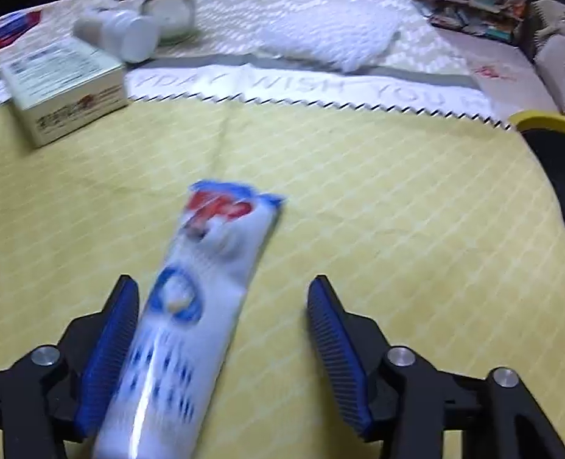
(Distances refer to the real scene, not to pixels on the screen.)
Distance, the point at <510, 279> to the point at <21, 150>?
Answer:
Around 27.7 centimetres
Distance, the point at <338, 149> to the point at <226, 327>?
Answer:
Around 11.6 centimetres
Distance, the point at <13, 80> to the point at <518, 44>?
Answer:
Around 266.0 centimetres
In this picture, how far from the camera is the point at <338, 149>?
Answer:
Around 19.3 centimetres
